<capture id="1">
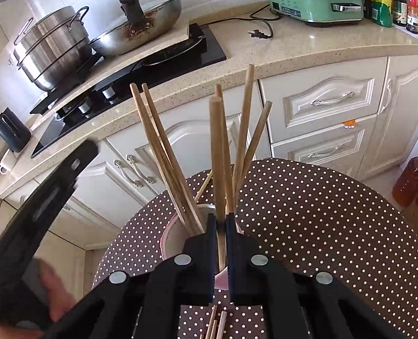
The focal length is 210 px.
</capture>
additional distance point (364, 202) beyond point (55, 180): 146 millimeters
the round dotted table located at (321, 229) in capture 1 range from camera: 259 millimeters
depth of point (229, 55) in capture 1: 460 millimeters
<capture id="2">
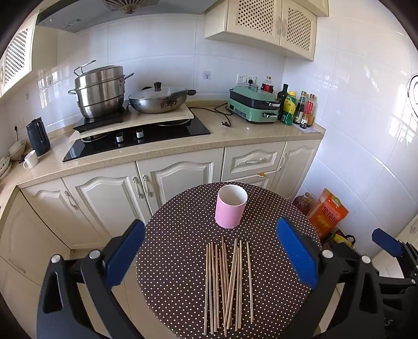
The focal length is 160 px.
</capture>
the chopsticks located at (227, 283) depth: 328 millimeters
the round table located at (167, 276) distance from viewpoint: 339 millimeters
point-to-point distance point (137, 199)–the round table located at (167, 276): 513 millimeters
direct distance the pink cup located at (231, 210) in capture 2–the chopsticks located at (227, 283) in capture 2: 193 millimeters
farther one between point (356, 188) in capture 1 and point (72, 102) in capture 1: point (72, 102) in capture 1
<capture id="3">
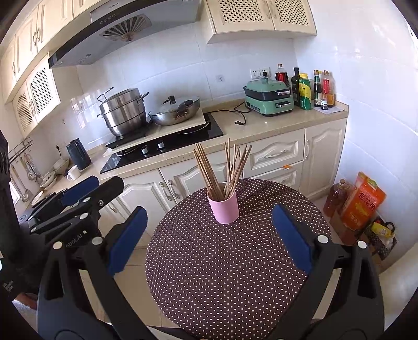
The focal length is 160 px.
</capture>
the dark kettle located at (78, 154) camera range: 942 millimeters
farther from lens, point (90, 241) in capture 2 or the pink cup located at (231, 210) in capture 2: point (90, 241) in capture 2
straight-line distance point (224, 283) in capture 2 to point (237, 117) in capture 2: 910 millimeters
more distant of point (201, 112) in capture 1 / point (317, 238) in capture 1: point (201, 112) in capture 1
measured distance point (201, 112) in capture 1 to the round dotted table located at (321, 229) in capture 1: 361 millimeters
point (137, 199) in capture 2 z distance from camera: 759 millimeters
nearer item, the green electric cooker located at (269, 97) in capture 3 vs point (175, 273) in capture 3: point (175, 273) in capture 3
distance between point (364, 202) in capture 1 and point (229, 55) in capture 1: 437 millimeters
